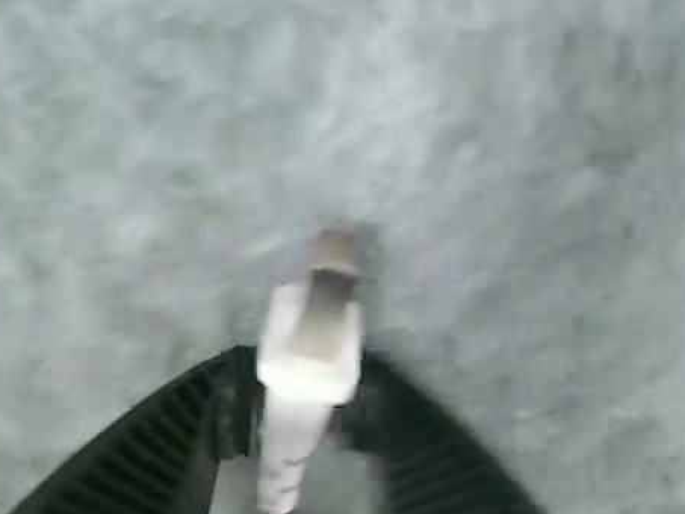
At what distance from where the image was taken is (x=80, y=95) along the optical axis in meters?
0.09

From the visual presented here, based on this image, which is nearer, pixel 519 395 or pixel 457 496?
pixel 457 496

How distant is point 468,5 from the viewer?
9.7cm

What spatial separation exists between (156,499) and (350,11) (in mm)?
72

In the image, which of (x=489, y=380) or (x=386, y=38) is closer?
(x=386, y=38)

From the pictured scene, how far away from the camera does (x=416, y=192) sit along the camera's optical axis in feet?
0.35

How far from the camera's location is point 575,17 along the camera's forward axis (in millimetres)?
101

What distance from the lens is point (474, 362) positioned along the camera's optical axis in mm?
122

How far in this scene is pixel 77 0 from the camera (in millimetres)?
89

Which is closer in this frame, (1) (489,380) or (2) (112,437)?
(2) (112,437)

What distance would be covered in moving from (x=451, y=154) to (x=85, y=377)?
0.07 m

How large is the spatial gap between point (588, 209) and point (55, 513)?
0.09 m

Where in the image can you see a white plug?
(312, 324)

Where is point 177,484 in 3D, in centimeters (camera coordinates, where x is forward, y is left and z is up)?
(9.4, 2.3, -3.2)

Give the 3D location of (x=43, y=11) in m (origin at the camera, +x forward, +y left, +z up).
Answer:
(0.088, 0.039, 0.032)

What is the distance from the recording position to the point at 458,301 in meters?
0.12

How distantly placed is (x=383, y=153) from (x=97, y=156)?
4.2 centimetres

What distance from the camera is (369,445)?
10.7 cm
